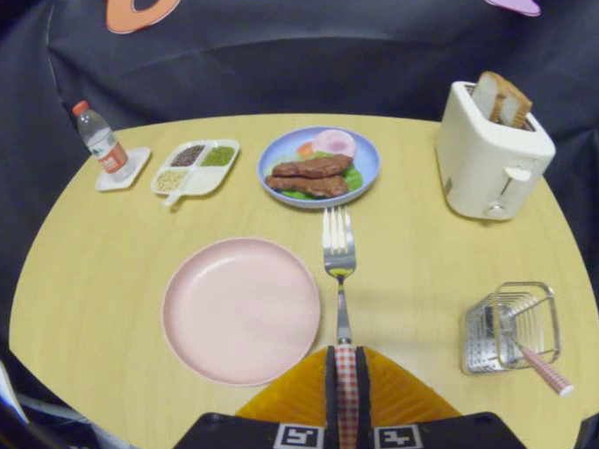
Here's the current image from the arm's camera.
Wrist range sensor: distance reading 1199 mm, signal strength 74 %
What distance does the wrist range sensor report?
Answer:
1199 mm
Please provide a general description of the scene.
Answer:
A gripper with orange fingers holds a fork with a checkered handle above a pale yellow table. On the table are an empty pink plate, a blue dish of food, a white divided dish, a bottle, a wire basket holding a utensil, and a white toaster with bread in it. Dark fabric hangs behind the table.
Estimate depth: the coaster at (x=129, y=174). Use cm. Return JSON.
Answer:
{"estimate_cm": 52.5}
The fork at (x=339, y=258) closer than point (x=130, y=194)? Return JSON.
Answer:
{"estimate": true}
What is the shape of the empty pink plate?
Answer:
Round
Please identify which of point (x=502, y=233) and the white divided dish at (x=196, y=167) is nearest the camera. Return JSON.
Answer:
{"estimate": "point (x=502, y=233)"}
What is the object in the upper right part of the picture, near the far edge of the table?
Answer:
It is a white toaster with slices of bread in it.
